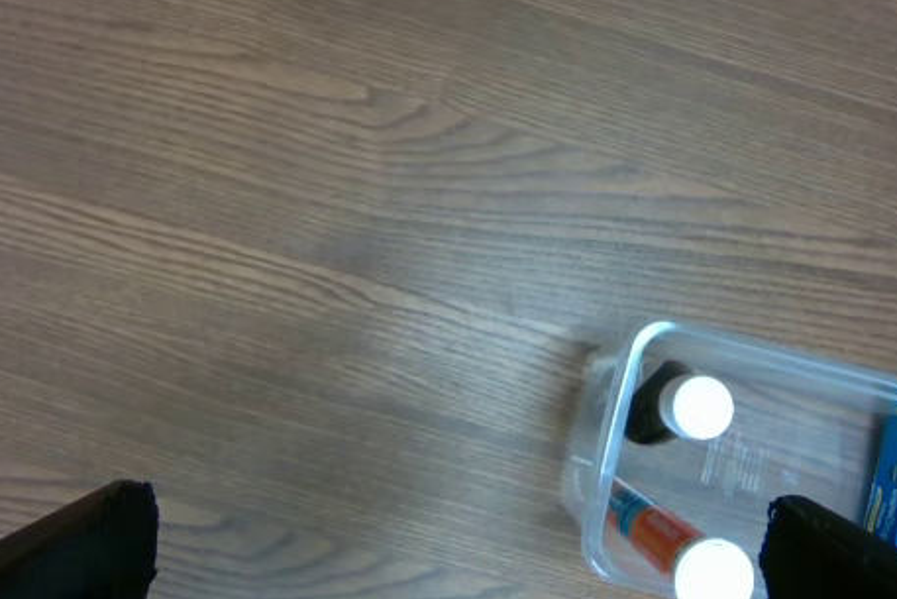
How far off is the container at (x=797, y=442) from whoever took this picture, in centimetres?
The depth is 42.2 cm.

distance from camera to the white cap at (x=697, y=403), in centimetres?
Depth: 30.1 cm.

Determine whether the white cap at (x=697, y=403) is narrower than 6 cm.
Yes

